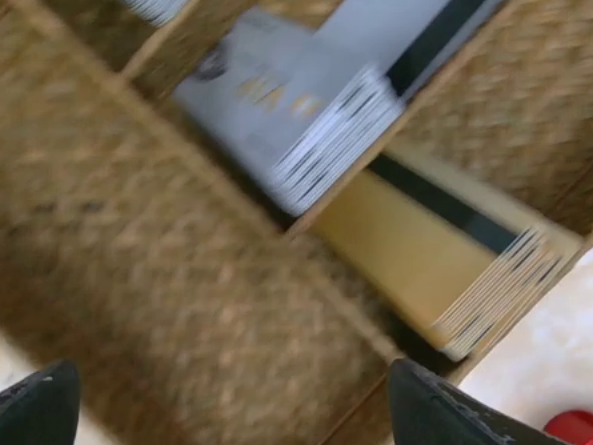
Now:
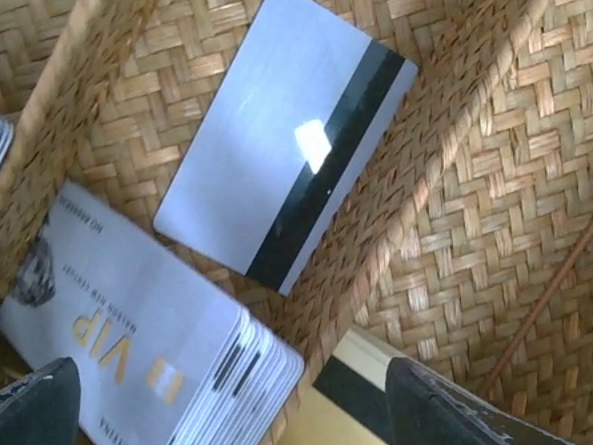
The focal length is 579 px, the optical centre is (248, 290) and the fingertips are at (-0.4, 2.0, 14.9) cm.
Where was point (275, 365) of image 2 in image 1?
[383, 104]
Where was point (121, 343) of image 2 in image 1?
[275, 90]
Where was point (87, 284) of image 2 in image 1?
[252, 63]
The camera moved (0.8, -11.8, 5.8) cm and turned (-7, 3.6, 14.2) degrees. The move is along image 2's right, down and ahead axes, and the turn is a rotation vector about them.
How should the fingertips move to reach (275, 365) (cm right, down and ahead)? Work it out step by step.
Match in image 1: (383, 104)
Lens distortion: small
Corrected for the turn = (383, 104) rotated by (7, -3.6, -14.2) degrees = (291, 1)
Disparity in y = 1 - 365 = -364 px
Pixels from centre = 1 - 290 = -289 px
Depth = (focal length * move down - pixels from centre * move ahead) / disparity = (579 * (-11.8) - (-289) * 5.8) / (-364) = (-6832.2 - (-1676.2)) / (-364) = -5156 / (-364) = 14.2 cm
Right of the camera = (x - centre x) * depth / focal length = (275 - 248) * 14.2 / 579 = 0.7 cm
Down from the camera = (y - centre y) * depth / focal length = (365 - 290) * 14.2 / 579 = 1.8 cm
From the fingertips = (right, down, depth) - fingertips = (0.7, 1.8, 14.2) - (-0.4, 2.0, 14.9) = (1.1, -0.2, -0.7) cm
Would the fingertips close on that exact spot? yes
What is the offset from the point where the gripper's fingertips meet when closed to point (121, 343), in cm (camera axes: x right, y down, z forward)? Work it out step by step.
Match in image 1: (275, 90)
Lens distortion: small
Corrected for the turn = (275, 90) rotated by (7, -3.6, -14.2) degrees = (178, 11)
Disparity in y = 11 - 343 = -332 px
Pixels from centre = 11 - 290 = -279 px
Depth = (focal length * move down - pixels from centre * move ahead) / disparity = (579 * (-11.8) - (-279) * 5.8) / (-332) = (-6832.2 - (-1618.2)) / (-332) = -5214 / (-332) = 15.7 cm
Right of the camera = (x - centre x) * depth / focal length = (121 - 248) * 15.7 / 579 = -3.4 cm
Down from the camera = (y - centre y) * depth / focal length = (343 - 290) * 15.7 / 579 = 1.4 cm
From the fingertips = (right, down, depth) - fingertips = (-3.4, 1.4, 15.7) - (-0.4, 2.0, 14.9) = (-3.0, -0.6, 0.8) cm
Would the fingertips close on that exact spot? maybe
